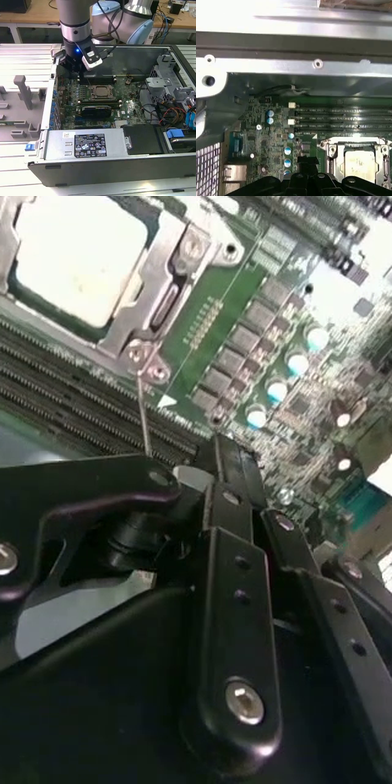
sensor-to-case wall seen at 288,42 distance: 0.082 m.
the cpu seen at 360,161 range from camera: 0.219 m.
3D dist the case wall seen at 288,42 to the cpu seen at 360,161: 0.196 m.
